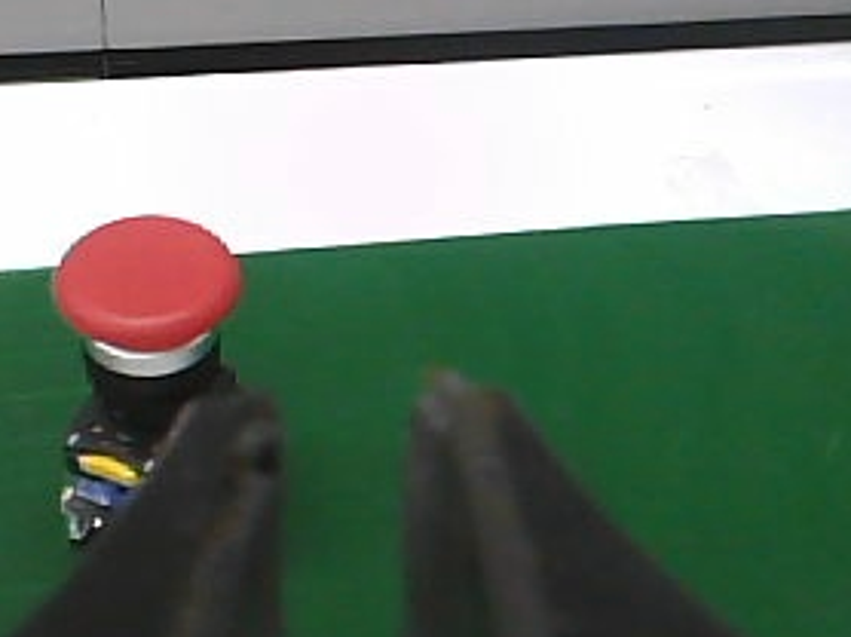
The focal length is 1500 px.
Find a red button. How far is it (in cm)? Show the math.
Position in the image: (142, 286)
Opposite edges: (53, 283), (240, 283)
Size in the image = 240 - 53 = 187 px
Real size ~ 4.1 cm
Depth = focal length * real size / size in the image = 1500 * 4.1 / 187 = 32.9 cm
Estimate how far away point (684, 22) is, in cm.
64.7
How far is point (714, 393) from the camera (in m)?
0.390
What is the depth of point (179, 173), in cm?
56.8
